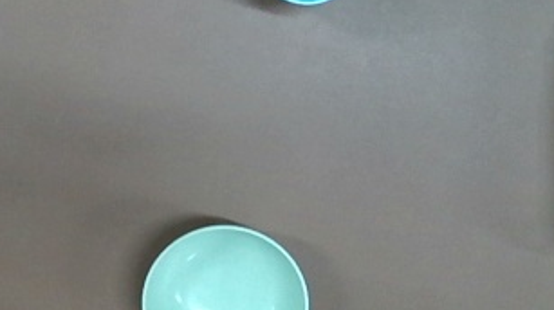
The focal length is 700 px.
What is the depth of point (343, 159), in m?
0.598
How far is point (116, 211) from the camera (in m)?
0.617
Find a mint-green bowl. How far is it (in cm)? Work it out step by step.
Pixel: (222, 298)
Opposite edges: (143, 305), (307, 305)
Span in pixels = 307 - 143 = 164 px
Real span ≈ 13.7 cm
Distance from the camera = focal length × real span / span in pixels = 700 × 13.7 / 164 = 58.5 cm
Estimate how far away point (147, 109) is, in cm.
60.4
